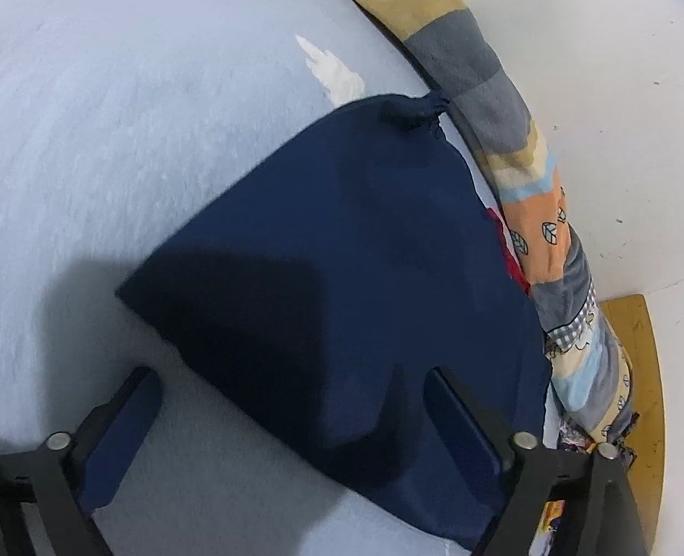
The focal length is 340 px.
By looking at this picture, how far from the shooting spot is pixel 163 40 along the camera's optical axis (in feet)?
0.41

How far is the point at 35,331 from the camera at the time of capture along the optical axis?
0.07 meters

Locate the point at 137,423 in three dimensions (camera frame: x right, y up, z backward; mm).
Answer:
(-58, -44, -78)

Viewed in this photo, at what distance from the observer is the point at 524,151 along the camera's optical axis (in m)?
0.47

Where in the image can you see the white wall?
(635, 81)

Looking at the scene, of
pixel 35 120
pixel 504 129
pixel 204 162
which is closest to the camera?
pixel 35 120

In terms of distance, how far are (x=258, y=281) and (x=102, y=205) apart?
0.07 m

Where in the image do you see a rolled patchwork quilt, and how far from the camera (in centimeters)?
(516, 148), 46.4 centimeters

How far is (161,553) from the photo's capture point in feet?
0.23

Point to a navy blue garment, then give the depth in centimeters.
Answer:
(352, 273), 15.7 centimeters

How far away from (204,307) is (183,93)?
10.4 centimetres

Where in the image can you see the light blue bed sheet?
(90,136)

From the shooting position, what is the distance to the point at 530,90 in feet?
2.45

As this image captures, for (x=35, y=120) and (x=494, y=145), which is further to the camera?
(x=494, y=145)

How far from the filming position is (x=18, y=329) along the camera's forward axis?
0.209 feet

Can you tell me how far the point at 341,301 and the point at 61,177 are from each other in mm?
125

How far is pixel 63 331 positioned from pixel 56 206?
0.04 metres

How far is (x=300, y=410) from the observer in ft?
0.40

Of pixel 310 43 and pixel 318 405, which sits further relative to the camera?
pixel 310 43

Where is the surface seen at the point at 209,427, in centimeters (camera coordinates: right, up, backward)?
(-4.5, -5.3, -10.2)

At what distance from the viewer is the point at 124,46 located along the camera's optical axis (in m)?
0.11
